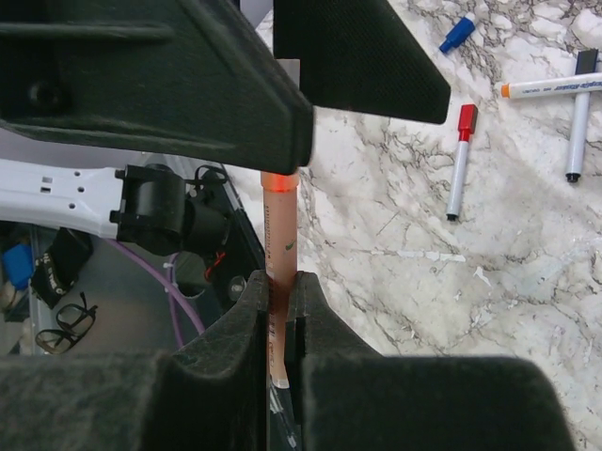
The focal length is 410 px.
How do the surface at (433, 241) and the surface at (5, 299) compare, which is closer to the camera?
the surface at (433, 241)
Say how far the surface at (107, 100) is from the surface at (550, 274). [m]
approx. 0.313 m
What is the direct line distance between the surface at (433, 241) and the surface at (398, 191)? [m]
approx. 0.062 m
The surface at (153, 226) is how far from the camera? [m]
approx. 0.419 m
